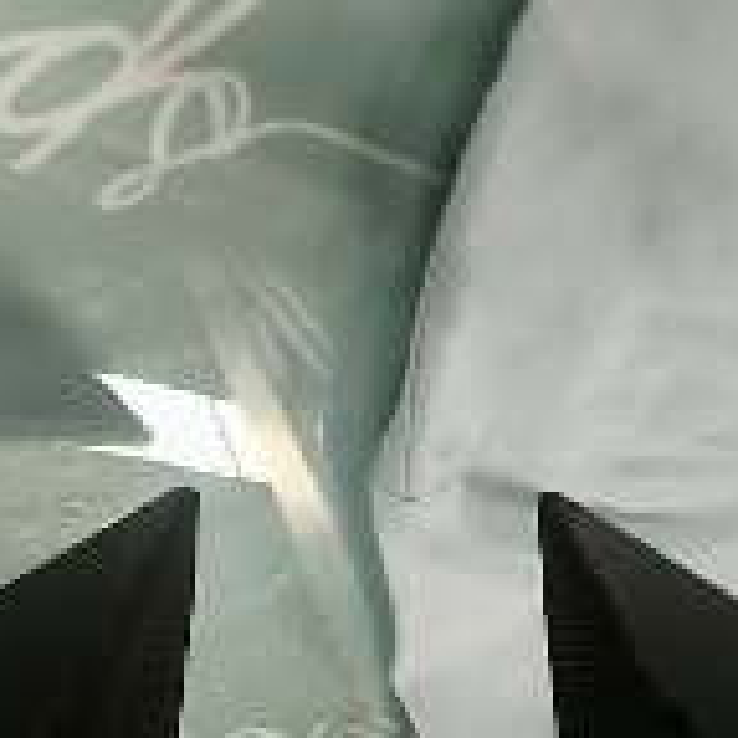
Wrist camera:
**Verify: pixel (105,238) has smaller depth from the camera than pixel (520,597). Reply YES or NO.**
YES

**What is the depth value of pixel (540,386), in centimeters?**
21.3

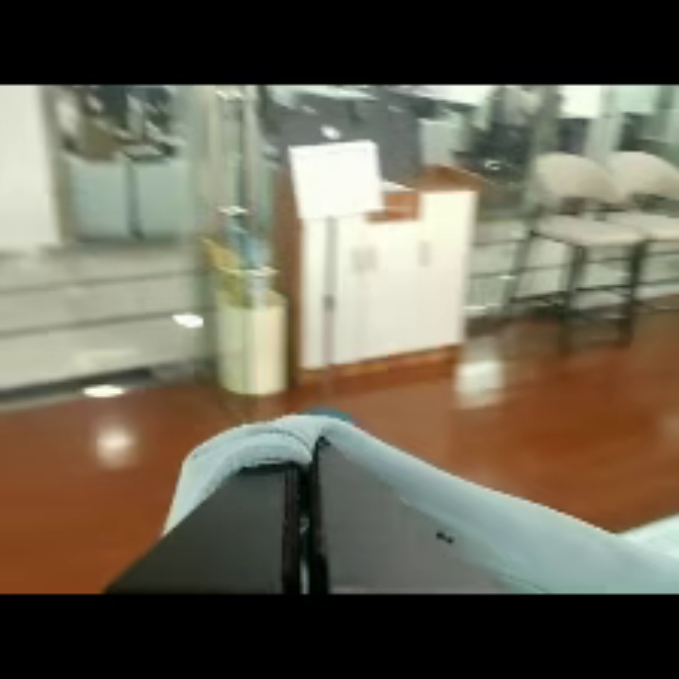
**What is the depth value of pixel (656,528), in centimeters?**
109.5

